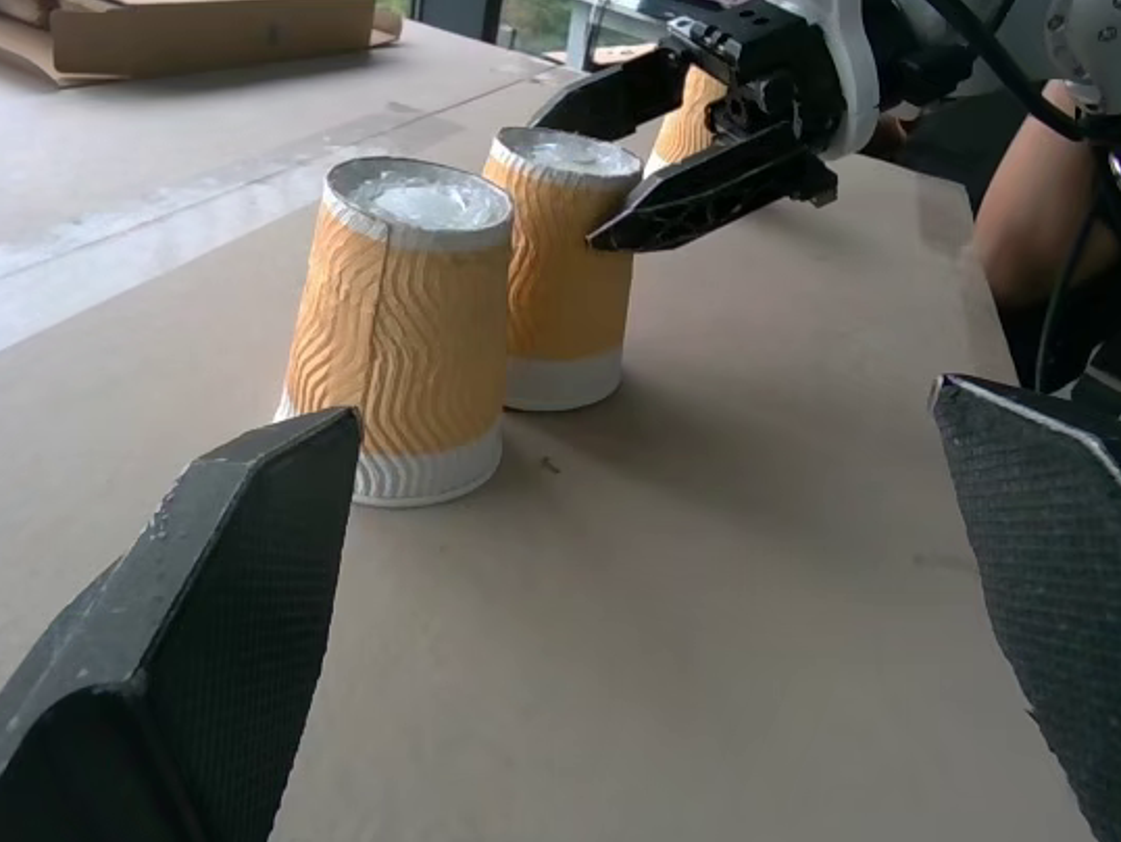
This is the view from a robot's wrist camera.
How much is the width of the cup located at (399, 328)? The cup located at (399, 328) is roughly 5.6 centimeters across.
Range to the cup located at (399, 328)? Looking through the camera, the cup located at (399, 328) is about 20.8 centimeters away.
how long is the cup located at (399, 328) A ruler laid along the cup located at (399, 328) would read about 9.7 centimeters.
